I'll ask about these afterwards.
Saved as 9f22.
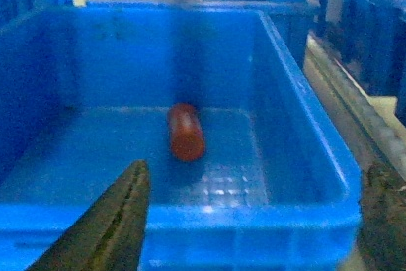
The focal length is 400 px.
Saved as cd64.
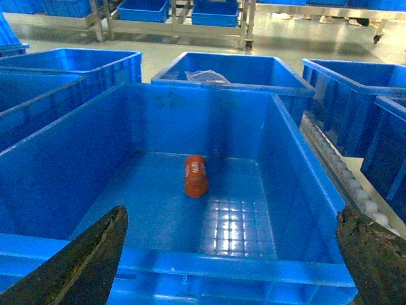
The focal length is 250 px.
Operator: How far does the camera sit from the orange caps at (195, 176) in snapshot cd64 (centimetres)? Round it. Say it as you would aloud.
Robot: forty-six centimetres
